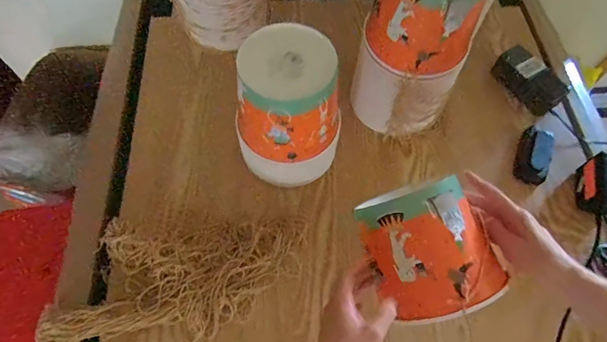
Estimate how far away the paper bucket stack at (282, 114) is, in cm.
59.1
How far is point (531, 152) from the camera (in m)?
0.680
